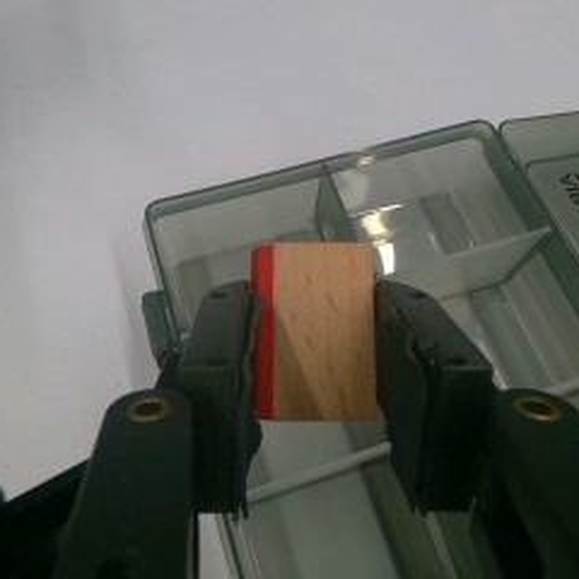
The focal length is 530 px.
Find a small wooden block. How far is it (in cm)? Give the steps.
Position in the image: (319, 331)
Endpoints: (313, 242), (313, 420)
Size in the image = 420 - 242 = 178 px
Physical size ~ 3.1 cm
Depth = focal length * physical size / size in the image = 530 * 3.1 / 178 = 9.2 cm
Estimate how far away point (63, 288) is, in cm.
20.9
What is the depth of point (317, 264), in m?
0.089
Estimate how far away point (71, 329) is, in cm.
20.2
